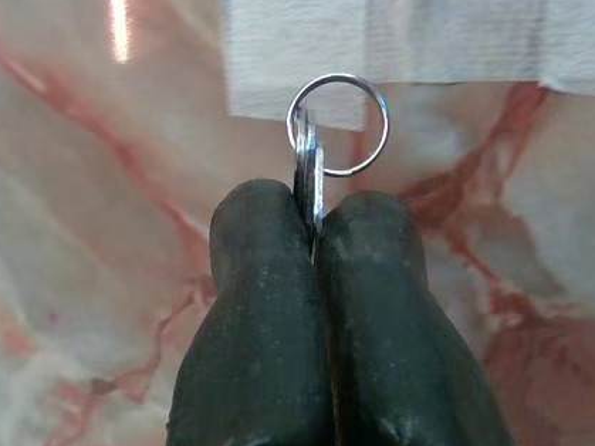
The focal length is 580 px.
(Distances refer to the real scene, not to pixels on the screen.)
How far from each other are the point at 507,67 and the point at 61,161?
11.7cm

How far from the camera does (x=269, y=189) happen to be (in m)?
0.110

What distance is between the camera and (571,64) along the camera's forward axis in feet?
0.327

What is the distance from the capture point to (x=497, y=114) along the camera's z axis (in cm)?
10.8

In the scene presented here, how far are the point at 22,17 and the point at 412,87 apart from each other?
0.098 meters

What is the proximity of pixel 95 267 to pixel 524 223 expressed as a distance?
0.121 metres

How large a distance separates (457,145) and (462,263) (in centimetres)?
2.7

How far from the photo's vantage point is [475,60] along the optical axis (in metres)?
0.105

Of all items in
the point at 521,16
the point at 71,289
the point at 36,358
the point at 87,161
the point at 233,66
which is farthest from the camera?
the point at 36,358

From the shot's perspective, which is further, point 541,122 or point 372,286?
point 541,122

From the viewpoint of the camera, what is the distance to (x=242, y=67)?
12.3 cm

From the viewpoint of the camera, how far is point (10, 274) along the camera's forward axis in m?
0.192

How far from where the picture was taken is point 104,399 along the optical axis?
20.6 centimetres

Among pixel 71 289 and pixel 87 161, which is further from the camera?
pixel 71 289

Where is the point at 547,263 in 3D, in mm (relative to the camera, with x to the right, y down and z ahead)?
(50, 8, 118)

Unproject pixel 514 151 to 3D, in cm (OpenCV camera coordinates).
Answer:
(4.1, -1.4, 11.0)

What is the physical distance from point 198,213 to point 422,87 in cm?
6.6

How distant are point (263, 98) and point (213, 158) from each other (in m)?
0.021

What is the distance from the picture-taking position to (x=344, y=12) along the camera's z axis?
109 mm

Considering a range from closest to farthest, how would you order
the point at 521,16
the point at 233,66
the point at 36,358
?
the point at 521,16 → the point at 233,66 → the point at 36,358

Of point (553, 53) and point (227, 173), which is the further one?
point (227, 173)

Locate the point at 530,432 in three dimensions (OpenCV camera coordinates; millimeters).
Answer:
(55, 49, 141)

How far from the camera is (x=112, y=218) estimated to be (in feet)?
0.524
